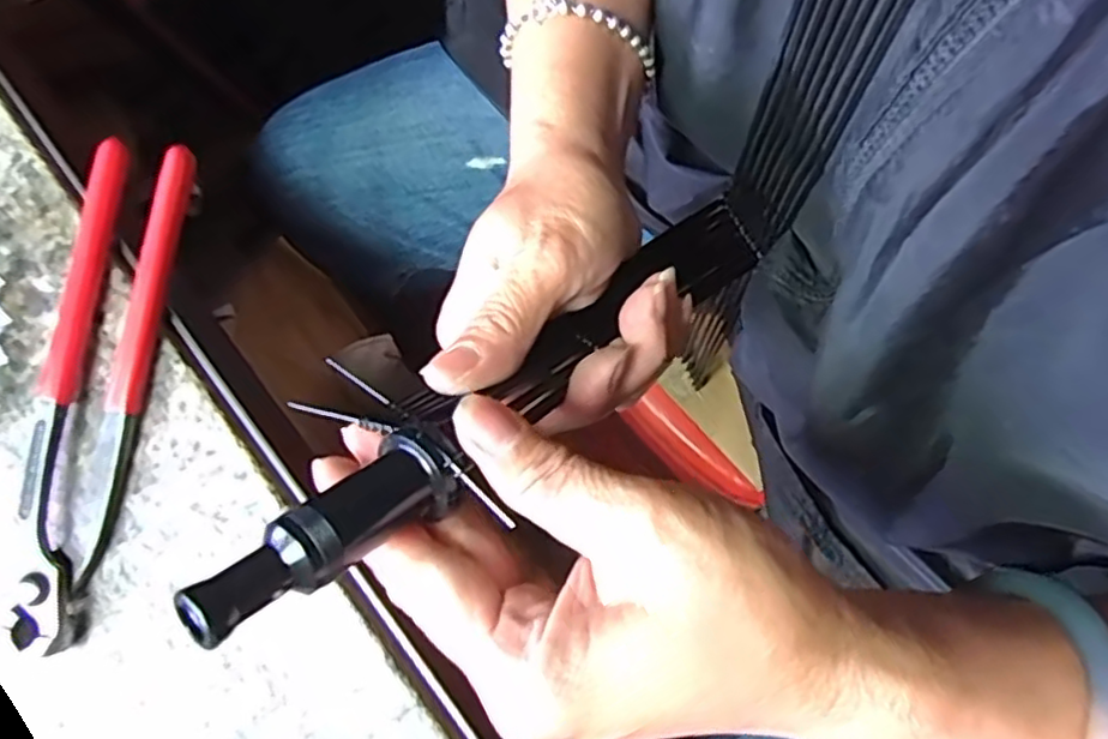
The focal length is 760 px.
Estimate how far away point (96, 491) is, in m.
0.283
